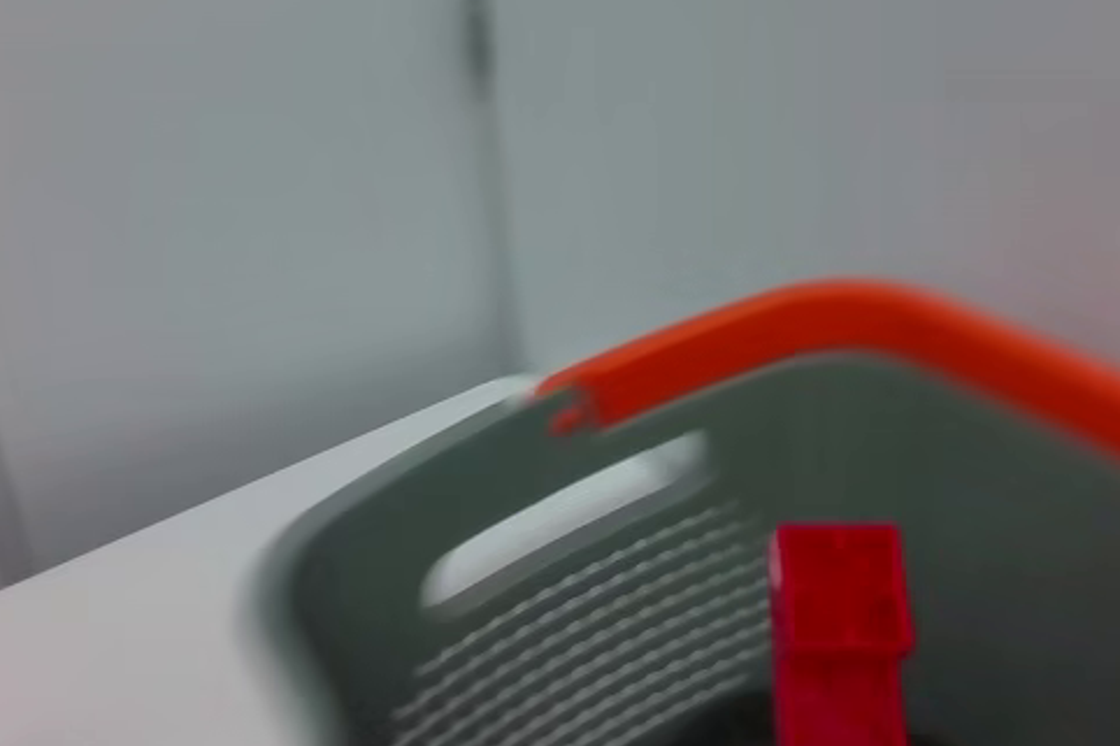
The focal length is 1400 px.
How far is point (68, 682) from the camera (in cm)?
62.0
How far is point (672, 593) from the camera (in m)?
0.507
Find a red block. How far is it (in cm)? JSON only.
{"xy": [837, 628], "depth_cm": 31.7}
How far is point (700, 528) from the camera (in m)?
0.502
